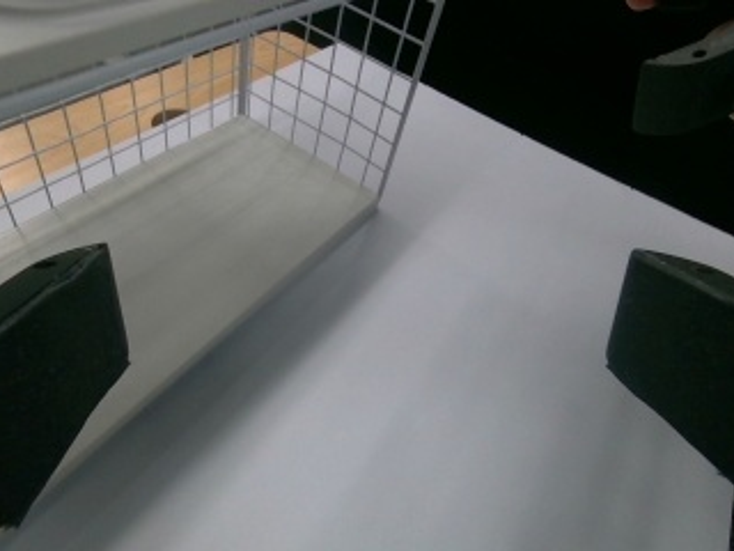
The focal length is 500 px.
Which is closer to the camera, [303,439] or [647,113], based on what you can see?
[647,113]

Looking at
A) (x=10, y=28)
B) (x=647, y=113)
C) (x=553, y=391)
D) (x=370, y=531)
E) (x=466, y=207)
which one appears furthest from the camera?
(x=466, y=207)

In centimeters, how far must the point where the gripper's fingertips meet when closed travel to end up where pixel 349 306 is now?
23.4

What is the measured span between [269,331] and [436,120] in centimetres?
32.6

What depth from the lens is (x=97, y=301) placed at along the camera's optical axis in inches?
3.03

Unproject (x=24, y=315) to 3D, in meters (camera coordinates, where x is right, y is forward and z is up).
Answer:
(-0.044, 0.061, -0.005)

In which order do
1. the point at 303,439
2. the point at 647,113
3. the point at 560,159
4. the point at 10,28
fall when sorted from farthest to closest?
the point at 560,159 → the point at 303,439 → the point at 647,113 → the point at 10,28

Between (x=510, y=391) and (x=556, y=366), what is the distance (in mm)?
46

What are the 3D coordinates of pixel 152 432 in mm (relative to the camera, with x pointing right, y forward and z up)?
(-114, 257, -84)

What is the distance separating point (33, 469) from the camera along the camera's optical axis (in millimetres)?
63

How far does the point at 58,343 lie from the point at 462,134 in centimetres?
50.6

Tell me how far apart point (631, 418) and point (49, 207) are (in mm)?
419

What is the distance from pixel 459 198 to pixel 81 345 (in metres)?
0.409

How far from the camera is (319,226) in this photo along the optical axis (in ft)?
1.205

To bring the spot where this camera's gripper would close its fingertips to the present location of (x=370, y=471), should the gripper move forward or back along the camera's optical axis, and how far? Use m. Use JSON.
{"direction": "forward", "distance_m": 0.161}

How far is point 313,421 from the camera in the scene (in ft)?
0.930

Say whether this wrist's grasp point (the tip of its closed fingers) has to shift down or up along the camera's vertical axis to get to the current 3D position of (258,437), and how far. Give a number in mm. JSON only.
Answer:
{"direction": "down", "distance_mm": 87}

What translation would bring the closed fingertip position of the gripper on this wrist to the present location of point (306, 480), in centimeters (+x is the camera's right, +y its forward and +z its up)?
(-3.4, 14.9, -10.6)

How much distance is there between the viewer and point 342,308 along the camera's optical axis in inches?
13.47

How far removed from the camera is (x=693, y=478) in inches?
12.50

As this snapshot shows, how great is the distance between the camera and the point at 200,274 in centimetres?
31.3

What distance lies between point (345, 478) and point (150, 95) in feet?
1.343

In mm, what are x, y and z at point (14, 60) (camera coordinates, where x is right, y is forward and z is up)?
(-84, 113, 51)

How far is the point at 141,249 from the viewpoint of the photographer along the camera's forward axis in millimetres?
315

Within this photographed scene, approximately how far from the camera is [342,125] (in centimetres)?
48.5

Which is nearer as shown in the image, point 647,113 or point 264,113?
point 647,113

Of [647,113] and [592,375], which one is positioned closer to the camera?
[647,113]
